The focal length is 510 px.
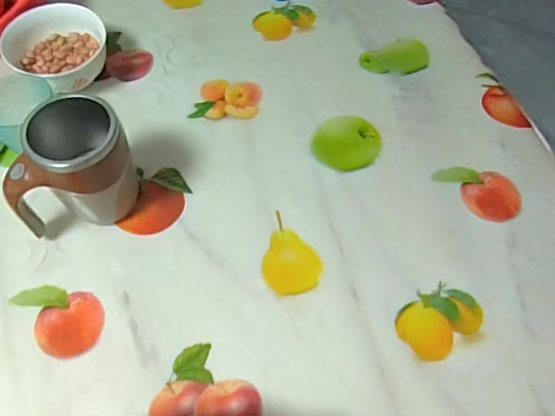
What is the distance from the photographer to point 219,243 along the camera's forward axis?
1.892 feet

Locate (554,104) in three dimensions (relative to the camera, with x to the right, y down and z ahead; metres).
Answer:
(0.956, -0.359, 1.752)

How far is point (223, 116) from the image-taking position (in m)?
0.67

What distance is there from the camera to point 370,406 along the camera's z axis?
1.618ft

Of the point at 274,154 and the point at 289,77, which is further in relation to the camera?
the point at 289,77

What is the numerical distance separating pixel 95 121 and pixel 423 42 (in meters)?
0.47

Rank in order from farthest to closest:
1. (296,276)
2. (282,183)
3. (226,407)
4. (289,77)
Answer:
(289,77) → (282,183) → (296,276) → (226,407)

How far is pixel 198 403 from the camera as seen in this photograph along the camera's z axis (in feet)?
1.61

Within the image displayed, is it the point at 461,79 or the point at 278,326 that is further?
the point at 461,79

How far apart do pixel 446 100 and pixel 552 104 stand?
1.31 m

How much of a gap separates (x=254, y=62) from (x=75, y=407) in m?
0.49

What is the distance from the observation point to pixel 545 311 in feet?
1.78

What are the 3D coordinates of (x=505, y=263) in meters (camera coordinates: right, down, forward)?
(0.255, 0.062, 0.568)

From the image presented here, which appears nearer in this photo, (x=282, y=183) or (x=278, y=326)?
(x=278, y=326)

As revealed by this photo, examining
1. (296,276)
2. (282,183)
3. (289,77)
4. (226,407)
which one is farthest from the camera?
(289,77)

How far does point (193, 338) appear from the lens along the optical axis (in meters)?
0.52

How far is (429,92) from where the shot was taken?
0.69 meters

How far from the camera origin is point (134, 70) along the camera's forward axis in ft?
2.30

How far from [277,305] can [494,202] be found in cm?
29.0

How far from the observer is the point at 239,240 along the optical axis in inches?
22.73

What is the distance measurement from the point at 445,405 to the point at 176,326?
0.28 metres

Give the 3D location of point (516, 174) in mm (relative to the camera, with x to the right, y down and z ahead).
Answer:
(294, -42, 625)
